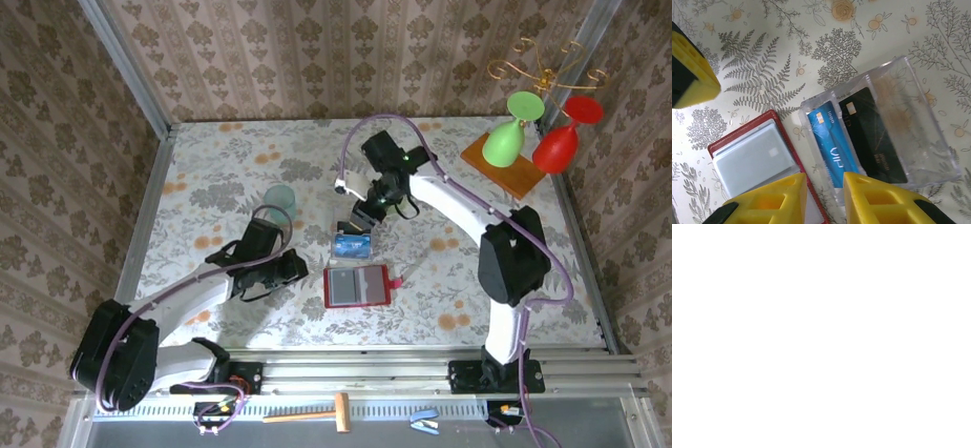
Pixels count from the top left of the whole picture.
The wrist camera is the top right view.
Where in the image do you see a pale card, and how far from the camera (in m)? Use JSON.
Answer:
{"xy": [753, 156], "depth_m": 0.217}

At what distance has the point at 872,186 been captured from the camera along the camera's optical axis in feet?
0.241

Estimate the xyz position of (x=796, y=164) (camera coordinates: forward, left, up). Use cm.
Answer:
(21.2, 3.1, -6.2)

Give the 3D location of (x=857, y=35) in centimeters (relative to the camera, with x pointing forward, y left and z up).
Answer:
(21.6, -4.1, 9.1)

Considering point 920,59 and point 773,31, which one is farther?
point 773,31

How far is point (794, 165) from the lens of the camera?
0.210m

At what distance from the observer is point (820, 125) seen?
19.2 centimetres

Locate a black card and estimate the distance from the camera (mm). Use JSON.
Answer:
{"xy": [872, 135], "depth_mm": 161}

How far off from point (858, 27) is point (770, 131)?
0.162 m

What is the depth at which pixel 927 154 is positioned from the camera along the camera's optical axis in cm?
19.4

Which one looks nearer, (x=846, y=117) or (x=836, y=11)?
(x=846, y=117)

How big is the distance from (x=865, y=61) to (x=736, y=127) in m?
0.183

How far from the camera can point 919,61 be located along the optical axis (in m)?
0.202

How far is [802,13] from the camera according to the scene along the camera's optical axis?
0.756ft

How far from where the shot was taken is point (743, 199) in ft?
0.216

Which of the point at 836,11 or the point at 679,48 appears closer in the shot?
the point at 679,48

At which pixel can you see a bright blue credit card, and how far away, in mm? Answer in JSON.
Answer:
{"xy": [833, 145], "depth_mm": 181}

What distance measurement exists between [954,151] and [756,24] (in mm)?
281

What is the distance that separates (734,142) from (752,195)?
0.180 m

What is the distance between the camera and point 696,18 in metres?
0.260
